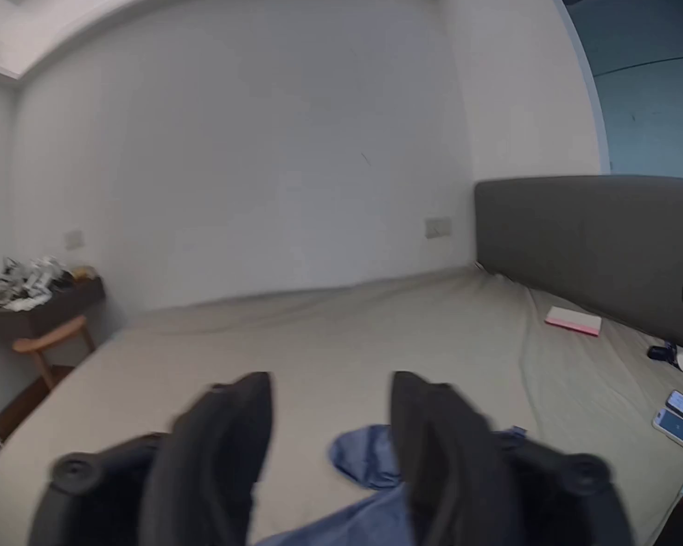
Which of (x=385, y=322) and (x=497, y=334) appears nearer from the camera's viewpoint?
(x=497, y=334)

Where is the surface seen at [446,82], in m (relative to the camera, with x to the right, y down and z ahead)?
(0.645, -1.134, 1.230)

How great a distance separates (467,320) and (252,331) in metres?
0.810

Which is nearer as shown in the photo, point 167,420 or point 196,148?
point 167,420

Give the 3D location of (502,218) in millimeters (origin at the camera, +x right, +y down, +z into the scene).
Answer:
(842, -277, 1194)

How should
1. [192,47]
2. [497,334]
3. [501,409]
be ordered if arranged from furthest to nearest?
[192,47] > [497,334] > [501,409]

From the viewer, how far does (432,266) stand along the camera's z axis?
58.36 inches

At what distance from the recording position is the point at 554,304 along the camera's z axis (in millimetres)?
846

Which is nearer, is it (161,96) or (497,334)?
(497,334)

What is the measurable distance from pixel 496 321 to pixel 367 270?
2.430 ft

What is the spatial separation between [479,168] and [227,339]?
1577mm

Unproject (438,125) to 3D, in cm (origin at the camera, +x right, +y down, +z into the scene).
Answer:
(56.7, -83.9, 129.1)

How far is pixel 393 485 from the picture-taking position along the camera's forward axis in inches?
13.37

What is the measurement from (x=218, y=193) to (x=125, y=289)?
805mm

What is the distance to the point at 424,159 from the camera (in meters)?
1.325

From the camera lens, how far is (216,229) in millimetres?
1212

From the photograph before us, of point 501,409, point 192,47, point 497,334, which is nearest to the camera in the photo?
point 501,409

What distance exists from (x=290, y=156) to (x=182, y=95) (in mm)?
698

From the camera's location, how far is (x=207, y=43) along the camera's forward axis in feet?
3.046

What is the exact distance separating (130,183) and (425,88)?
5.688 ft

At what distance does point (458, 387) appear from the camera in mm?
567

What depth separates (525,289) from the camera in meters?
1.052

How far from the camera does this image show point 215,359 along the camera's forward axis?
2.551 ft
